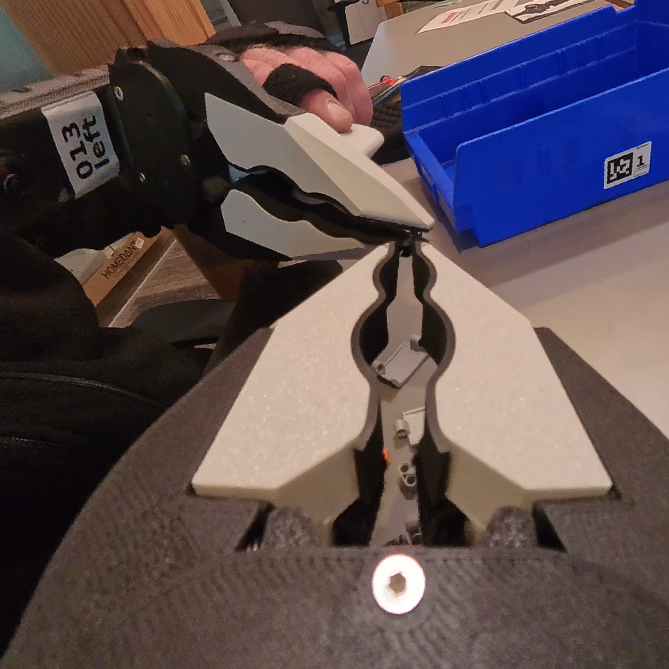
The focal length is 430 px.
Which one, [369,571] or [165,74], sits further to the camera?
[165,74]

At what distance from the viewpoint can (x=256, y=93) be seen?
155 millimetres

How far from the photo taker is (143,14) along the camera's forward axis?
54.7 centimetres

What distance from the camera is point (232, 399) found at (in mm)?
83

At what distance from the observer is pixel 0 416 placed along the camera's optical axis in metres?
0.27

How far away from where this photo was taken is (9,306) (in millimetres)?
319

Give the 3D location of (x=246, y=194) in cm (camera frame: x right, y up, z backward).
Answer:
(-3.6, 6.3, -18.9)

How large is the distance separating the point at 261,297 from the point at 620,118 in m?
0.33

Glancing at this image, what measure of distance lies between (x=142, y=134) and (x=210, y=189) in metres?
0.04

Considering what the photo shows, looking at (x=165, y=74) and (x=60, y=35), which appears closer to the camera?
(x=165, y=74)

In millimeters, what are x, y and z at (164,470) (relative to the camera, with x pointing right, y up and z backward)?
(-24, -19, -73)

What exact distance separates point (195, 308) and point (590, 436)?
2.345 feet

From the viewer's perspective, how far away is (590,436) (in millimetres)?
67

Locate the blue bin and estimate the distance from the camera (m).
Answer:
[613,129], 0.283 m

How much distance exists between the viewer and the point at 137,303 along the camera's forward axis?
7.482 ft

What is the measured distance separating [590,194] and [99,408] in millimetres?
397

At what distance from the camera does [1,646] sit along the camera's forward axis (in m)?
0.24

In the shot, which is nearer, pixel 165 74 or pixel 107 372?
pixel 165 74
